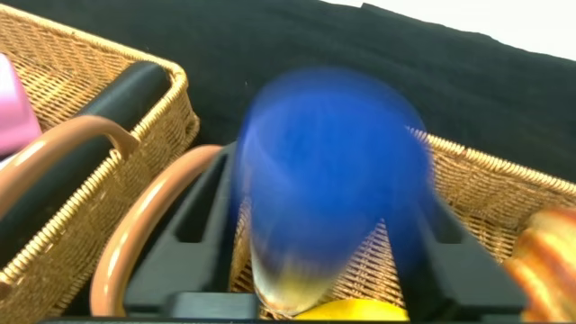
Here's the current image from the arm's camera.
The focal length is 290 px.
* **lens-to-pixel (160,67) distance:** 25 centimeters
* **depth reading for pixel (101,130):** 16 centimeters
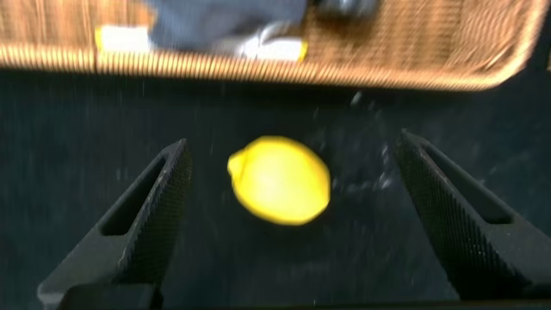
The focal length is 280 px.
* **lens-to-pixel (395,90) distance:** 25 centimeters
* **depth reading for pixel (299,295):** 30 centimeters
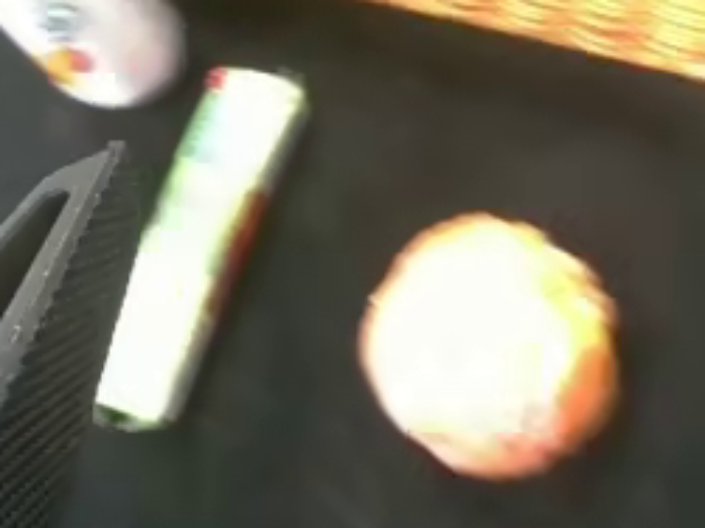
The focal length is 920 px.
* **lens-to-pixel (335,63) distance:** 35 centimeters
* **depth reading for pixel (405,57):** 34 centimeters
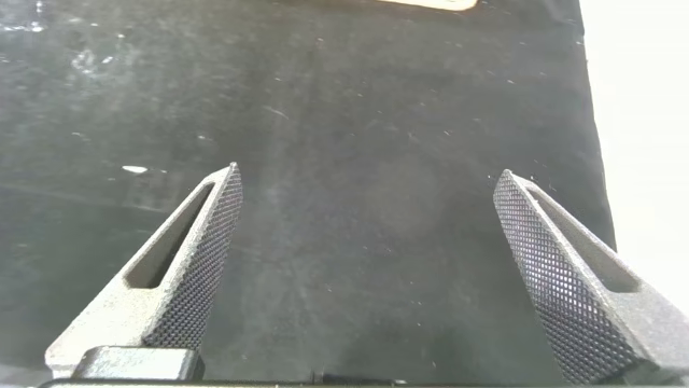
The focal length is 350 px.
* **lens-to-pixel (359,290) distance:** 33 centimeters
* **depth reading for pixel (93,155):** 36 centimeters
